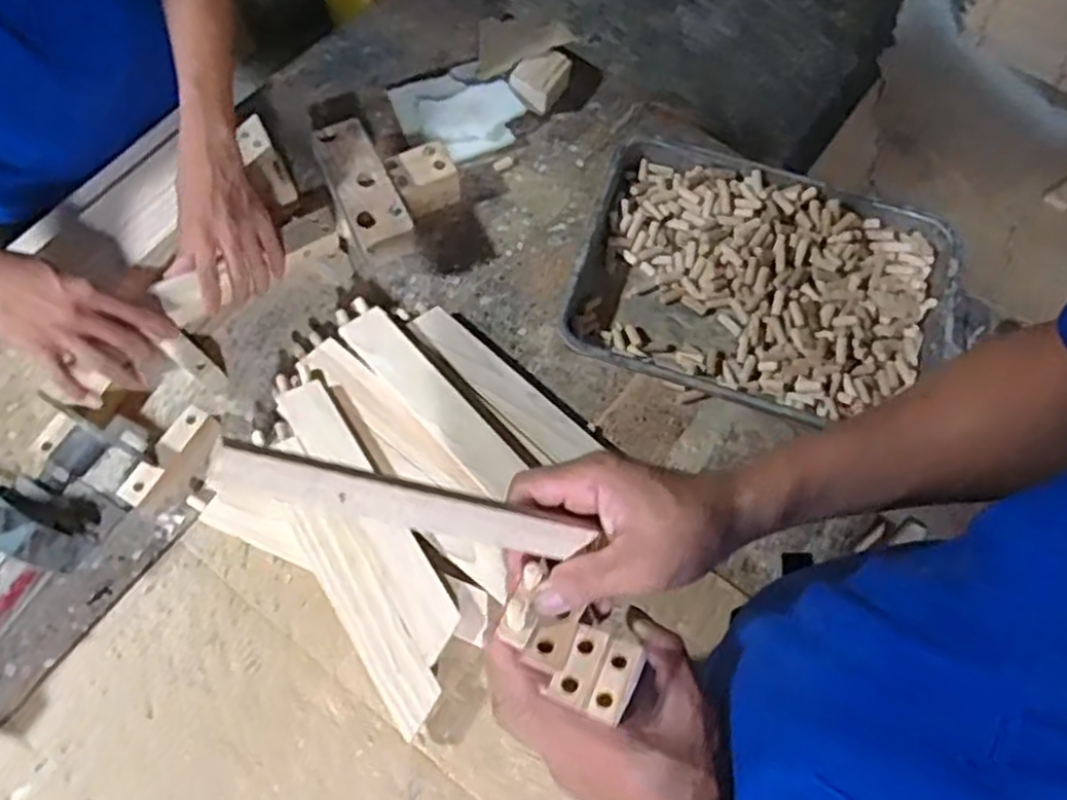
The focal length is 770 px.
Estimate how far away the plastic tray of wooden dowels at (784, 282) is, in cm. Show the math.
Edges: (591, 236), (957, 348)
Physical size: about 41.2 cm
Size in the image = sqrt((957 - 591)^2 + (348 - 236)^2) = 383 px
Distance from the camera = focal length * physical size / size in the image = 770 * 41.2 / 383 = 82.8 cm
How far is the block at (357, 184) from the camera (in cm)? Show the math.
Edges: (328, 125), (388, 241)
Physical size: about 13.8 cm
Size in the image = sqrt((388 - 328)^2 + (241 - 125)^2) = 131 px
Distance from the camera = focal length * physical size / size in the image = 770 * 13.8 / 131 = 81.1 cm
